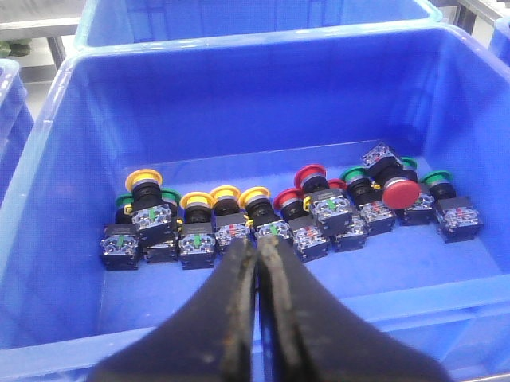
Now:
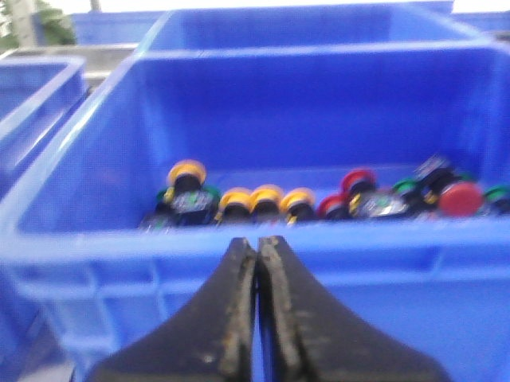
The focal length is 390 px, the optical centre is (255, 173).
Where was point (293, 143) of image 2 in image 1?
[249, 129]
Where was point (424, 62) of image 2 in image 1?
[374, 47]
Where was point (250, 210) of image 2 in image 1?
[210, 207]
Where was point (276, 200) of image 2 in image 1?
[234, 196]
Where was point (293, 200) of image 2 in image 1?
[251, 196]
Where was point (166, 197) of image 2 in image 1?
[127, 210]
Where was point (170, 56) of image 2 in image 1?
[112, 53]
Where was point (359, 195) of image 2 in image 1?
[311, 197]
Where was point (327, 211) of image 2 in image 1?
[283, 204]
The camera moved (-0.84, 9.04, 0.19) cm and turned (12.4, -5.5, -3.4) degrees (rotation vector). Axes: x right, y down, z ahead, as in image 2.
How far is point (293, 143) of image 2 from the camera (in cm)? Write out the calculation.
Match in image 1: (249, 129)
Lens distortion: small
With the camera's turn undone = (249, 129) rotated by (-12.4, 5.5, 3.4) degrees = (287, 215)
Shift in y = 215 − 143 = 72 px
Pixels from centre = 215 − 173 = 42 px
Depth = (focal length × move down − pixels from centre × move ahead) ÷ shift = (390 × 9.04 − 42 × 0.19) ÷ 72 = (3525.6 − 7.98) ÷ 72 = 3517.62 ÷ 72 = 48.9 cm
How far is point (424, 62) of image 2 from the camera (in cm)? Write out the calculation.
Match in image 1: (374, 47)
Lens distortion: small
With the camera's turn undone = (374, 47) rotated by (-12.4, 5.5, 3.4) degrees = (415, 141)
Shift in y = 141 − 62 = 79 px
Pixels from centre = 141 − 173 = -32 px
Depth = (focal length × move down − pixels from centre × move ahead) ÷ shift = (390 × 9.04 − (-32) × 0.19) ÷ 79 = (3525.6 − (-6.08)) ÷ 79 = 3531.68 ÷ 79 = 44.7 cm
